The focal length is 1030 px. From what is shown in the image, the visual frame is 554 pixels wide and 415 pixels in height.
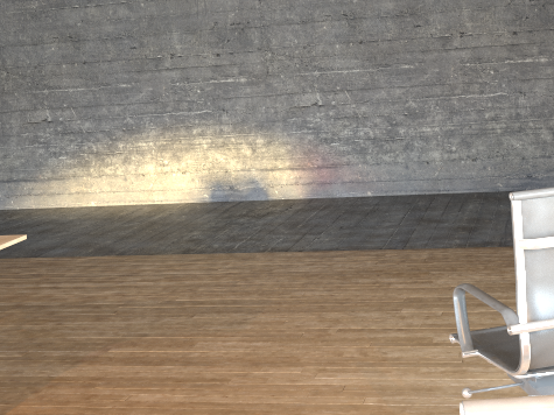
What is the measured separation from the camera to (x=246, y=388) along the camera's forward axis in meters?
4.68

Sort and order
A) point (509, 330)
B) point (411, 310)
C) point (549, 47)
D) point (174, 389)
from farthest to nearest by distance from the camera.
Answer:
point (549, 47)
point (411, 310)
point (174, 389)
point (509, 330)

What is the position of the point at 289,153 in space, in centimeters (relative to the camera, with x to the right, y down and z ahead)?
(13, -55, 1052)

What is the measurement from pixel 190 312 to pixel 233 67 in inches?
193

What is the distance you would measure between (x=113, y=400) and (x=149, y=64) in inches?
257

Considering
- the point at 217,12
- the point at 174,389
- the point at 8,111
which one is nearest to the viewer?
the point at 174,389

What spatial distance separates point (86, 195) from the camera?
1116 cm

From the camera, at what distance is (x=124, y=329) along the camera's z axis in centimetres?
581

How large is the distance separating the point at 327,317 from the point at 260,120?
16.6ft

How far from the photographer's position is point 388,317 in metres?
5.63

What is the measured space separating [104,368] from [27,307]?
1.55 meters

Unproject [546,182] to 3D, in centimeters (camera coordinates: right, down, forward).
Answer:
(258, -24, 993)

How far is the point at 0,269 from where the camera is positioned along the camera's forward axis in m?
7.72

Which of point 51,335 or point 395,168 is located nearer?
point 51,335

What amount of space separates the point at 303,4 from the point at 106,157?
8.86 ft

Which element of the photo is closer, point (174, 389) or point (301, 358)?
point (174, 389)

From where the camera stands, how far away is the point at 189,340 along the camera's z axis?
5490 mm

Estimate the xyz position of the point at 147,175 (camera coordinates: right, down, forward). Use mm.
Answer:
(-1369, -343, 10948)

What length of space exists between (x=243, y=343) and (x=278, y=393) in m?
0.81

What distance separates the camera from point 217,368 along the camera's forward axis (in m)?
4.99

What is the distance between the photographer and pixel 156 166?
10.9m

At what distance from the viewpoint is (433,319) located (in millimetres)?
5519

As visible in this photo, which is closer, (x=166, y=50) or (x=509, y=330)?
(x=509, y=330)
